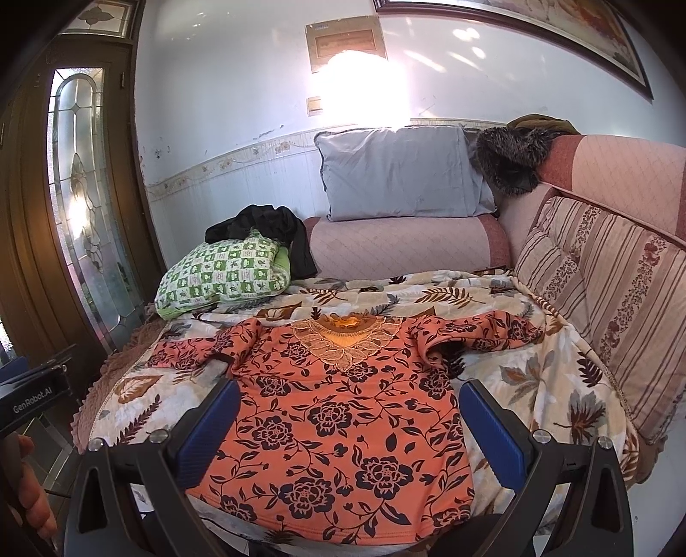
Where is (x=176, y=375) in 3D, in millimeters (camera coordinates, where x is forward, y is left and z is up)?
(557, 443, -190)

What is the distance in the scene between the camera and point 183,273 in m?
0.782

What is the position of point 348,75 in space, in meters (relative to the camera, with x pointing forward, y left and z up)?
(0.801, -0.003, 0.949)

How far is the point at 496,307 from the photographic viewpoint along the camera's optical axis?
0.656m

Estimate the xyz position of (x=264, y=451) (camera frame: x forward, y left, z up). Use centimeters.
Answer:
(36.8, 13.8, -24.7)

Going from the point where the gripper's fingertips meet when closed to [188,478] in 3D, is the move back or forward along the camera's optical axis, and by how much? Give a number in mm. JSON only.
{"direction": "back", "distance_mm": 69}

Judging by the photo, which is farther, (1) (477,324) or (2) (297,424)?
(1) (477,324)

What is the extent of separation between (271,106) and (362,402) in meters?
1.195

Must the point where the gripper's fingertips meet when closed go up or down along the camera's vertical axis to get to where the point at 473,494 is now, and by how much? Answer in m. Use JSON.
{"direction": "down", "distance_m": 0.221}

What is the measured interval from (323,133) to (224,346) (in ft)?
2.869

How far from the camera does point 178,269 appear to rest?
803 millimetres

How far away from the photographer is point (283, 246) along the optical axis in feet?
3.195

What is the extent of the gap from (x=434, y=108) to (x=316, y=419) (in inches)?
45.72

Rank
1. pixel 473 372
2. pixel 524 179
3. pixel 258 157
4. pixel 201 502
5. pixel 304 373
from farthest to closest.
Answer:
pixel 258 157, pixel 524 179, pixel 304 373, pixel 473 372, pixel 201 502

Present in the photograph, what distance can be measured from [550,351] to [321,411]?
19.41 inches

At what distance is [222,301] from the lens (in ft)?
2.737

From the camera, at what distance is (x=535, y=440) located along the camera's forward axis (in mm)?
62

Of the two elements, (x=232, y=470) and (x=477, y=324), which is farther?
(x=477, y=324)

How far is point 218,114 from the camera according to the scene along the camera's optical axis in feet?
2.998

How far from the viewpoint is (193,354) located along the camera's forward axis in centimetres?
61.5

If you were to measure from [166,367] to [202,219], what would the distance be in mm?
890

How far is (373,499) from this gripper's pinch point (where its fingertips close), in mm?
290

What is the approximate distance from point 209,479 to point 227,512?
6.7 cm

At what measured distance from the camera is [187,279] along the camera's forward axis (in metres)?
0.768

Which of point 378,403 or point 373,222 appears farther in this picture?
point 373,222

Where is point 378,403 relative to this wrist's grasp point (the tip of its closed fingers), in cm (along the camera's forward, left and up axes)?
(31.2, -5.2, -14.3)

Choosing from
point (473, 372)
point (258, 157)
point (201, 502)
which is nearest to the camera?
point (201, 502)
